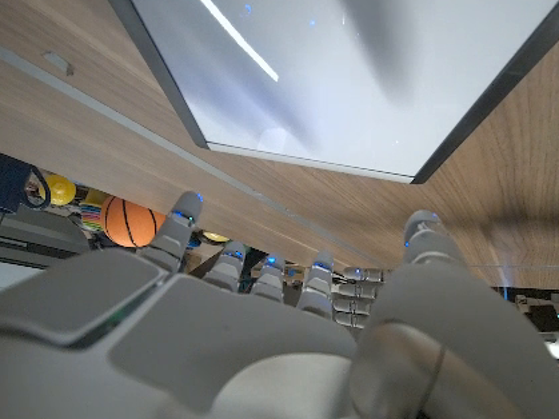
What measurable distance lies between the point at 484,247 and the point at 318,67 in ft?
1.34

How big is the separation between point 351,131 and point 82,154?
337 millimetres

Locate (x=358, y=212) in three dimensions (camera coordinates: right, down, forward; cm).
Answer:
(11.1, 0.4, 39.7)

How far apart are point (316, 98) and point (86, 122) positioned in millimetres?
241

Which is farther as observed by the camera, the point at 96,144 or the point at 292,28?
the point at 96,144

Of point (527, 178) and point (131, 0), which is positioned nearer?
point (131, 0)

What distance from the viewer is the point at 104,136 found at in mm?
341

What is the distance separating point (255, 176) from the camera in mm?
356

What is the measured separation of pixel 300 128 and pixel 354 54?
0.257 feet

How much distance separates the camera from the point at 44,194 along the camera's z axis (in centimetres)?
67.8

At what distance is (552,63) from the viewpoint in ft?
0.46

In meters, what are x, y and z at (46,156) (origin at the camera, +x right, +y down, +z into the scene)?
(-0.290, -0.060, 0.427)

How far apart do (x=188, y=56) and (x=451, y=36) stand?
14.7 cm

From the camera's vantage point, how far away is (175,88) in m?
0.22

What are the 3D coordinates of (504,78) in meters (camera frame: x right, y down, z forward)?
(0.124, -0.067, 0.149)

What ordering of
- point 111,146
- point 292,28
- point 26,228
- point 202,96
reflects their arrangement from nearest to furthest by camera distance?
1. point 292,28
2. point 202,96
3. point 111,146
4. point 26,228

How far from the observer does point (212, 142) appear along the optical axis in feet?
0.92

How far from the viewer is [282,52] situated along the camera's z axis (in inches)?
6.75

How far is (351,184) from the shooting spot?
0.32 m

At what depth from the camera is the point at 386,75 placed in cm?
16.7

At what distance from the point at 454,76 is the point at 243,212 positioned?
38.0 cm

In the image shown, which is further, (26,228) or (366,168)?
(26,228)

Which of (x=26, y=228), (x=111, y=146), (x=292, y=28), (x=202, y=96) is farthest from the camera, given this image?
(x=26, y=228)
